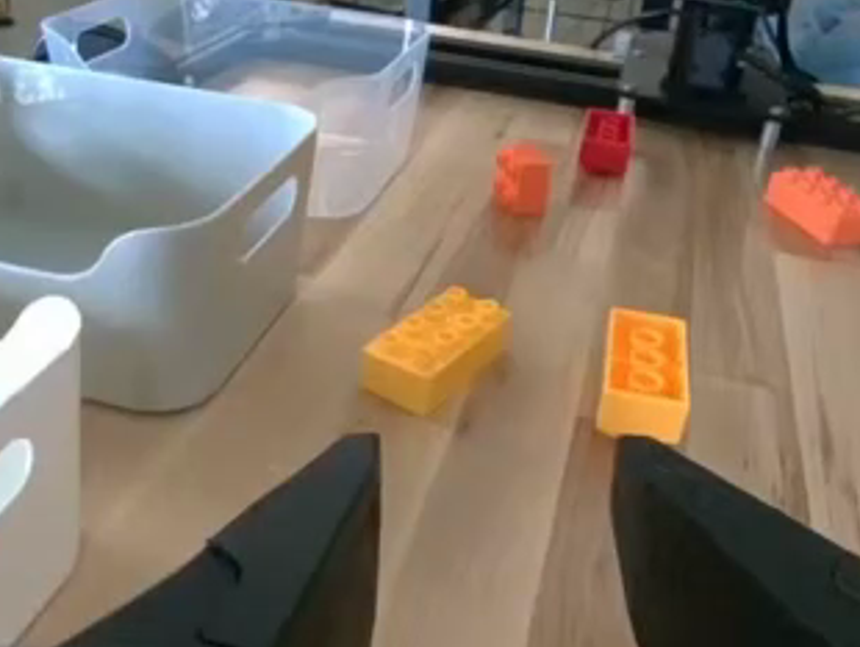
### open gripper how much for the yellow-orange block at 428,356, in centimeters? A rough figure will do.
4 cm or so.

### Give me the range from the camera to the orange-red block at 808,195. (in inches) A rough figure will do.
Roughly 21 in from the viewpoint.

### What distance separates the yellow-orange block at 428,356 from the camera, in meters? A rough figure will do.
Its depth is about 0.35 m.

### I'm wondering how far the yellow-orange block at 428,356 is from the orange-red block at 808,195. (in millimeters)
Straight line: 299 mm.

